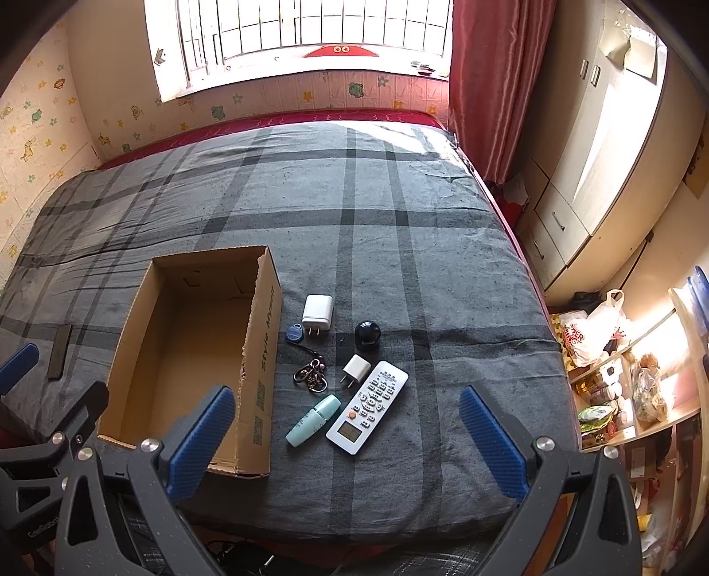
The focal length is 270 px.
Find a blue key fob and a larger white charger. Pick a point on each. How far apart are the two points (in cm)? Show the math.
Blue key fob: at (294, 333), depth ≈ 41.3 cm
Larger white charger: at (317, 310), depth ≈ 41.5 cm
Gap across the image ≈ 4.9 cm
Depth gap = 41.5 - 41.3 = 0.2 cm
Distance = sqrt(gap across the image^2 + depth gap^2) = sqrt(4.9^2 + 0.2^2) = 4.9 cm
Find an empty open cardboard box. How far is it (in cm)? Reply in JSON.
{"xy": [263, 367], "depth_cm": 32.0}
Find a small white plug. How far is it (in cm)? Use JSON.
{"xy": [356, 367], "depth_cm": 36.5}
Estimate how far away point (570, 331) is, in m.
0.911
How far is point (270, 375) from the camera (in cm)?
34.9
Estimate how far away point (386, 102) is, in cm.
102.9
